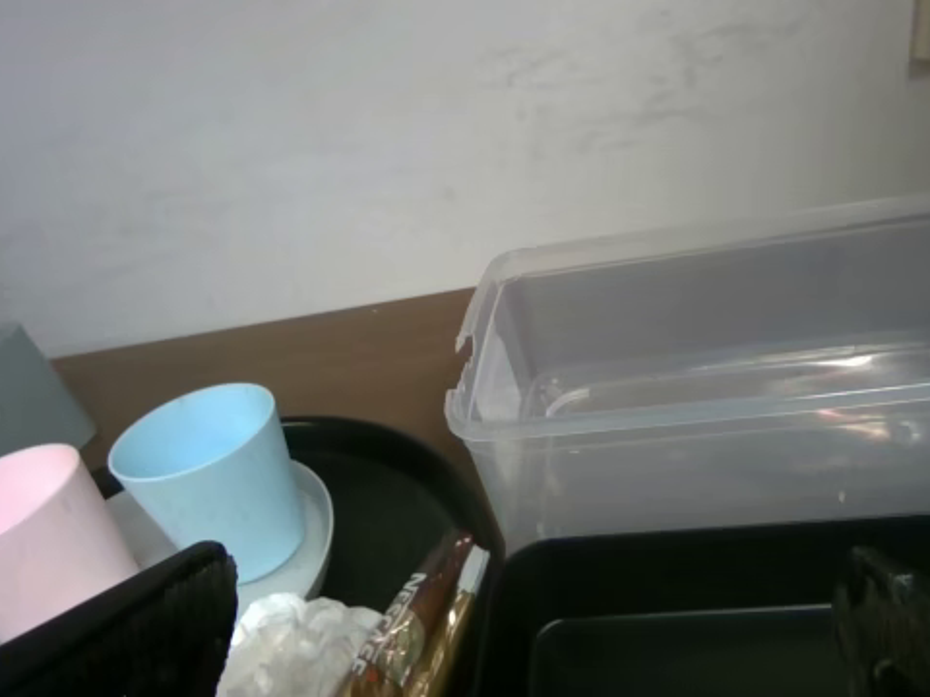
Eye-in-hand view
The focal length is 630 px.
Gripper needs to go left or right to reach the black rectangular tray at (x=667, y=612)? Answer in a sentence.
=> Relative to my fingers, the black rectangular tray at (x=667, y=612) is on my right.
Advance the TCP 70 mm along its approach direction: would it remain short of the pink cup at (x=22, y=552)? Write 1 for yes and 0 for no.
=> 1
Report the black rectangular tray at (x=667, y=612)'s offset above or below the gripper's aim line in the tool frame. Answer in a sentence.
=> The TCP, moving up or down in the gripper's frame to center on the black rectangular tray at (x=667, y=612), needs to go 14.7 cm down.
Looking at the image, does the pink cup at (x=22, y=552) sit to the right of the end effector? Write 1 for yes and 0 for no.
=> 0
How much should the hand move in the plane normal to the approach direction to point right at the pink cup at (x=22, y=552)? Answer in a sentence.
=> The alignment correction needed for the pink cup at (x=22, y=552) in the gripper frame is 21.5 cm left and 11.6 cm down.
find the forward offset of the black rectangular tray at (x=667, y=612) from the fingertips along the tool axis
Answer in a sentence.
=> Projected onto the approach axis, the distance from the fingertips to the black rectangular tray at (x=667, y=612) comes to 12.9 cm.
